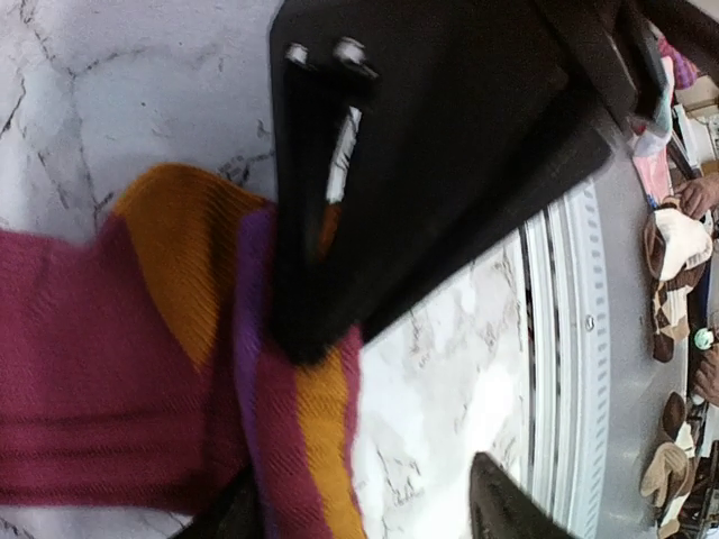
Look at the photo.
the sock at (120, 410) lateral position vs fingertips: Left by 6 cm.
